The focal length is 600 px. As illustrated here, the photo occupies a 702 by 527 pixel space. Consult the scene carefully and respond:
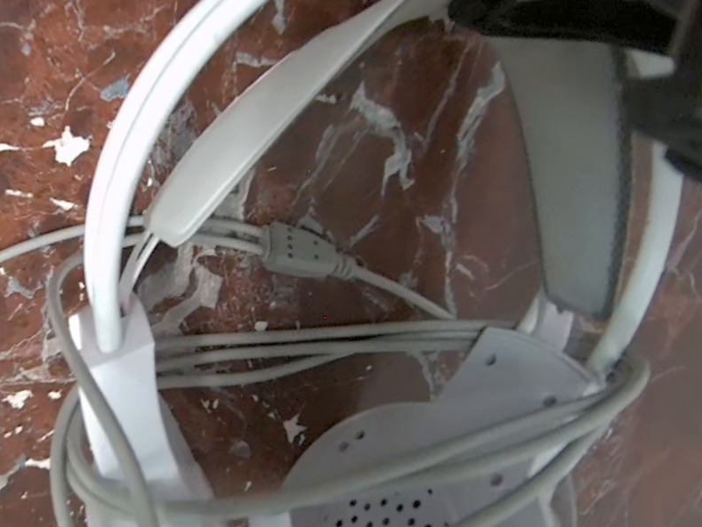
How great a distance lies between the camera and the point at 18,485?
192 millimetres

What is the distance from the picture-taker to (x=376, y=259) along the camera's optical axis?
9.27 inches

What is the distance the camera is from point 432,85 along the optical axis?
0.708 feet

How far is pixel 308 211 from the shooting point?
0.210 m

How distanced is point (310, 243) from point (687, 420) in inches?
10.52

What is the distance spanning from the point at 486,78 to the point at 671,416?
0.235 metres

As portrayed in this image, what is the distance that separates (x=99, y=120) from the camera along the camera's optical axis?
0.158 metres

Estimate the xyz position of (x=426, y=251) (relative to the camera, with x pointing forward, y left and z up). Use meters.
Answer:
(0.246, -0.024, 0.005)

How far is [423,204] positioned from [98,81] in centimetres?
12.6

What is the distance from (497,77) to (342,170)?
6.2cm

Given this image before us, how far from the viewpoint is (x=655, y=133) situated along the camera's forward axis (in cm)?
9.7

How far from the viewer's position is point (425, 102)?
0.217m

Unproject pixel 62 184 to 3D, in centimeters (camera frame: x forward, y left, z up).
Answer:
(15.9, 8.3, 2.1)

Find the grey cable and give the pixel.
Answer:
(289, 248)

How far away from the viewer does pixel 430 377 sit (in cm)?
27.9
